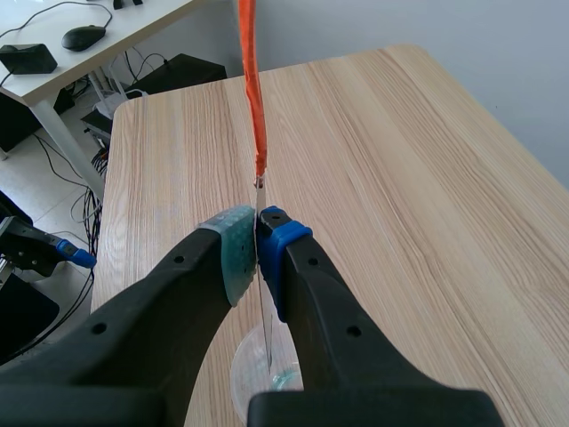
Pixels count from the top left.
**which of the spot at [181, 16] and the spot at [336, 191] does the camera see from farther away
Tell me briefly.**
The spot at [181, 16] lies farther out.

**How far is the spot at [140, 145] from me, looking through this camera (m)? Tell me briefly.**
Estimated at 0.571 m.

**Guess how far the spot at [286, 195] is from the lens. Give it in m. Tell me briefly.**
0.481 m from the camera.

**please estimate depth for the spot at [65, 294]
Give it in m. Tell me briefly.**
Around 1.205 m.

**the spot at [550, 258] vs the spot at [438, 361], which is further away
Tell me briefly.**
The spot at [550, 258] is farther.

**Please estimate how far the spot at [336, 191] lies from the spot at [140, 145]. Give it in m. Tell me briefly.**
The distance is about 0.335 m.

